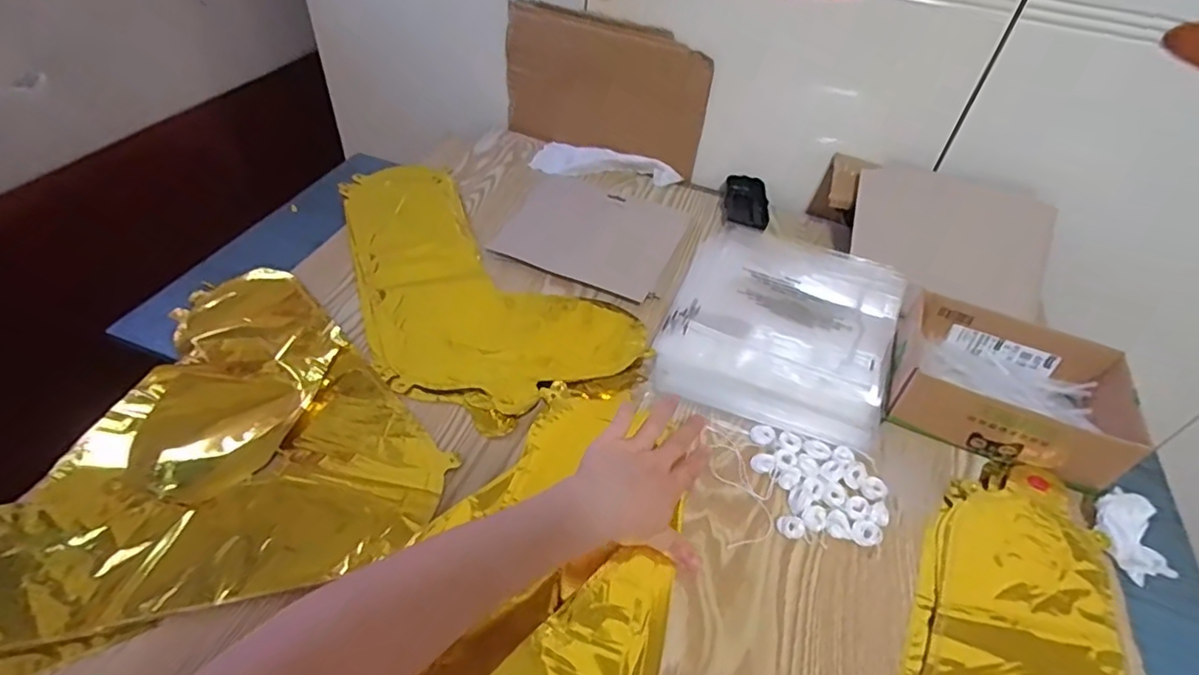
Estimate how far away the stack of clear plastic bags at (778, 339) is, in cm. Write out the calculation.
Endpoints: (673, 302), (889, 364)
True size: about 23.8 cm
Size in pixels = sqrt((889 - 673)^2 + (364 - 302)^2) = 225 px
Focal length: about 600 px
Depth = focal length * true size / size in pixels = 600 * 23.8 / 225 = 63.5 cm
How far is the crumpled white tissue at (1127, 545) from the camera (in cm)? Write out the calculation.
Endpoints: (1112, 490), (1144, 585)
True size: about 8.1 cm
Size in pixels = sqrt((1144 - 1112)^2 + (585 - 490)^2) = 100 px
Depth = focal length * true size / size in pixels = 600 * 8.1 / 100 = 48.6 cm
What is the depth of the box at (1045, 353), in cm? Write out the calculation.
Endpoints: (895, 351), (1150, 437)
True size: about 25.0 cm
Size in pixels = sqrt((1150 - 895)^2 + (437 - 351)^2) = 269 px
Depth = focal length * true size / size in pixels = 600 * 25.0 / 269 = 55.8 cm
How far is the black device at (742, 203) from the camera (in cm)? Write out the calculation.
Endpoints: (746, 175), (746, 227)
True size: about 6.7 cm
Size in pixels = 227 - 175 = 52 px
Depth = focal length * true size / size in pixels = 600 * 6.7 / 52 = 77.3 cm
